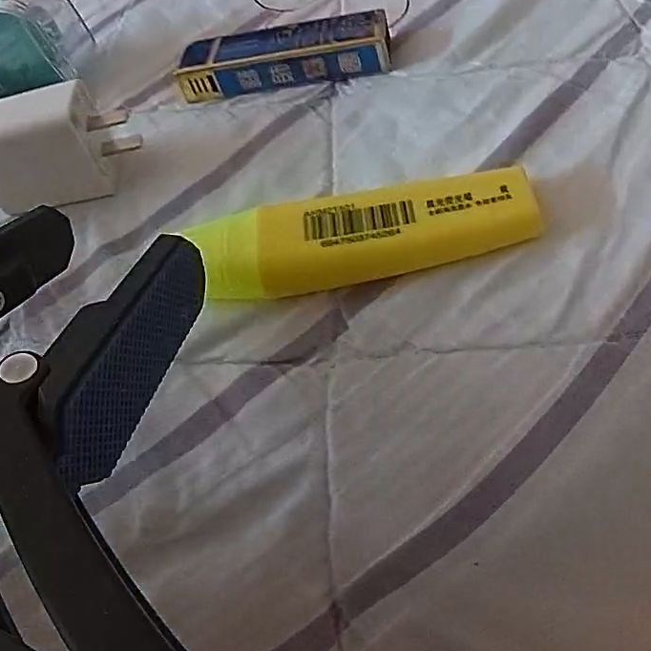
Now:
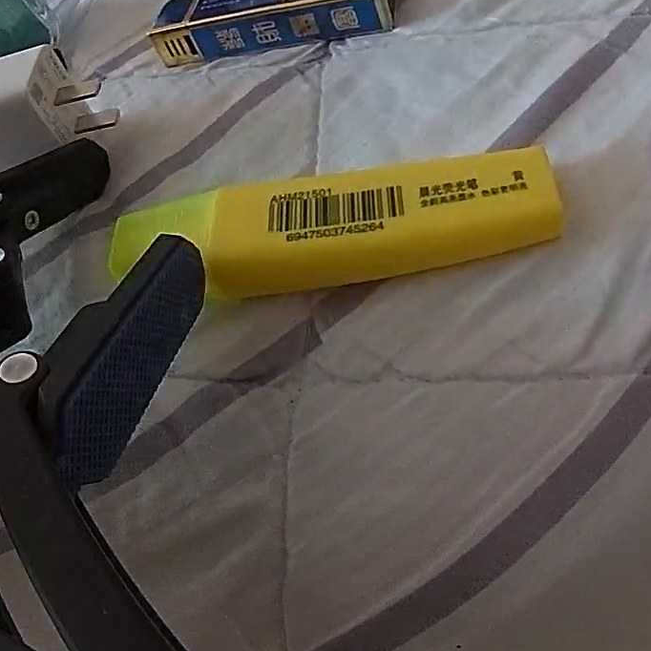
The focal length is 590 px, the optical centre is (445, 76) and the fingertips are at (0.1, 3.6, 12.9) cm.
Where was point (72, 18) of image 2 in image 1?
[90, 58]
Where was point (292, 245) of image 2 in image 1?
[325, 250]
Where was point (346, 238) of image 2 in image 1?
[370, 242]
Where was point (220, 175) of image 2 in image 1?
[251, 195]
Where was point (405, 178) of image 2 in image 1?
[413, 193]
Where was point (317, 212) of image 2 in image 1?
[344, 223]
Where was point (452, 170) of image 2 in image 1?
[451, 186]
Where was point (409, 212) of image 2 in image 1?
[418, 220]
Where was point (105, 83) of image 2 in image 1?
[132, 115]
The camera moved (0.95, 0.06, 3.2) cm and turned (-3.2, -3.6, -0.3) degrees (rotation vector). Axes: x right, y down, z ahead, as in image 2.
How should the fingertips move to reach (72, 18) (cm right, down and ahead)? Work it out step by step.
Same point in image 1: (90, 58)
Lens distortion: too large to triangulate
Depth by eye ≈ 19.8 cm
Right of the camera ≈ -14.7 cm
Down from the camera ≈ -2.3 cm
Offset = (right, down, depth) - fingertips = (-14.7, -2.3, 19.8) - (0.1, 3.6, 12.9) = (-14.8, -5.9, 6.9) cm
If I closed now, would that point be between the fingertips? no
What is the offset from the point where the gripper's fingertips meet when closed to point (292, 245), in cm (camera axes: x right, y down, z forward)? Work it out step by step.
Same point in image 1: (325, 250)
Lens distortion: small
Corrected for the turn = (325, 250) rotated by (3.2, 3.6, 0.3) degrees = (364, 213)
Parallax in x = 364 - 292 = 72 px
Pixels from centre = 364 - 445 = -81 px
Depth = (focal length · move right - pixels from centre · move ahead) / parallax = (590 · 0.95 - (-81) · 3.2) / 72 = (560.5 - (-259.2)) / 72 = 819.7 / 72 = 11.4 cm
Right of the camera ≈ -3.1 cm
Down from the camera ≈ 3.4 cm
Offset = (right, down, depth) - fingertips = (-3.1, 3.4, 11.4) - (0.1, 3.6, 12.9) = (-3.2, -0.2, -1.5) cm
If I closed now, would that point be between the fingertips? maybe
